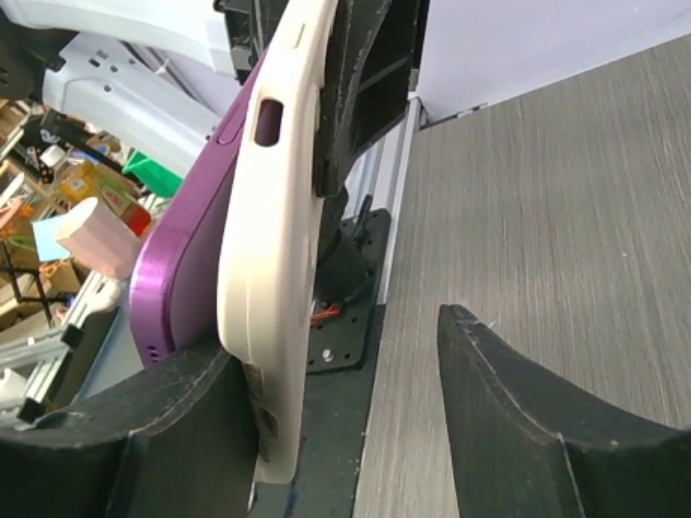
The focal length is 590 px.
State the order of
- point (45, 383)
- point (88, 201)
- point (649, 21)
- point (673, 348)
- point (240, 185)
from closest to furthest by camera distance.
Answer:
point (240, 185) < point (673, 348) < point (649, 21) < point (45, 383) < point (88, 201)

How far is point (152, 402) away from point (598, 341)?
0.401 metres

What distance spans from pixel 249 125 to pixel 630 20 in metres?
0.658

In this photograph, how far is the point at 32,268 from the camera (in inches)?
110.51

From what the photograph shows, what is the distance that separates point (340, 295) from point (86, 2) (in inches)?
12.69

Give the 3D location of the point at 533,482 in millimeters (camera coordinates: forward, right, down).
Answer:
(66, 21, 25)

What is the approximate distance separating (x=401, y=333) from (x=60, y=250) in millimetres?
2643

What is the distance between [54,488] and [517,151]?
1.987 ft

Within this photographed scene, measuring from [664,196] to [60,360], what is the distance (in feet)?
2.480

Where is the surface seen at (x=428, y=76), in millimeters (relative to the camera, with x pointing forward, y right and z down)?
(744, 106, -233)

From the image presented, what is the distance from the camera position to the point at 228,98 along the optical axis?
2.719ft

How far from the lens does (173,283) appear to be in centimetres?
10.0

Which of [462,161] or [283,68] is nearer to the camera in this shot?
[283,68]

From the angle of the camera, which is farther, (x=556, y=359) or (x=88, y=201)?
(x=88, y=201)

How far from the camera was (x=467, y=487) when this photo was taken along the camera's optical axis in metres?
0.106

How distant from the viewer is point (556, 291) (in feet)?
1.540

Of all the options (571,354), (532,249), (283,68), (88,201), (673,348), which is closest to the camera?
(283,68)

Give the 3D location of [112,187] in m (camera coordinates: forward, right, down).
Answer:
(0.920, -0.361, -0.111)

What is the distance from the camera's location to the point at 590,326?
43.3cm

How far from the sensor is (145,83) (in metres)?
0.467

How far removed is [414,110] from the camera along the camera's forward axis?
765 millimetres

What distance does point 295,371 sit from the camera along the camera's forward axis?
0.120 m
